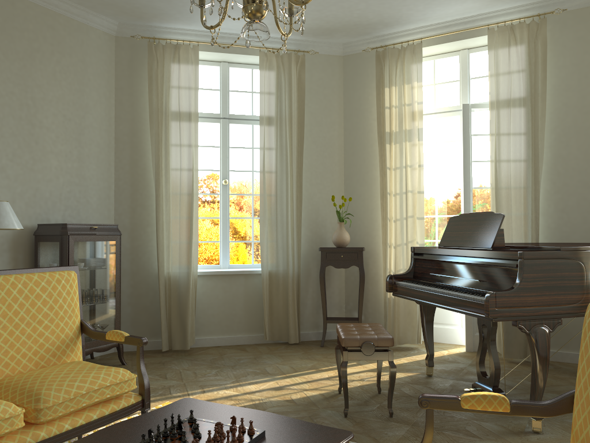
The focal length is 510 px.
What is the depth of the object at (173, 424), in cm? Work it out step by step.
Opposite edges: (171, 413), (169, 433)
Real span ~ 8.0 cm
Apparent span = sqrt((171 - 169)**2 + (433 - 413)**2) = 20 px
Distance from the camera = focal length * real span / apparent span = 510 * 8.0 / 20 = 204.0 cm
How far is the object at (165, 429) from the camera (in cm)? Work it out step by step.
Opposite edges: (165, 418), (165, 437)
Real span ~ 7.4 cm
Apparent span = 437 - 418 = 19 px
Distance from the camera = focal length * real span / apparent span = 510 * 7.4 / 19 = 198.6 cm
